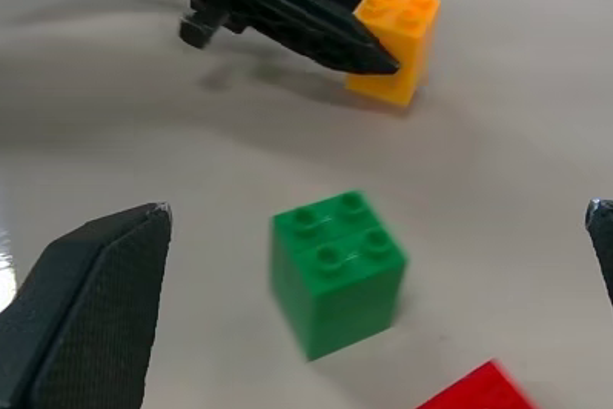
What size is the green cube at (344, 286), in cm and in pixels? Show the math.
Real size ≈ 4.5 cm
Edges: (310, 203), (365, 337)
Apparent size = √((365 - 310)² + (337 - 203)²) = 145 px
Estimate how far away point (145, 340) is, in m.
0.087
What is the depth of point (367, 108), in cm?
27.2
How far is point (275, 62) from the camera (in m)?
0.293
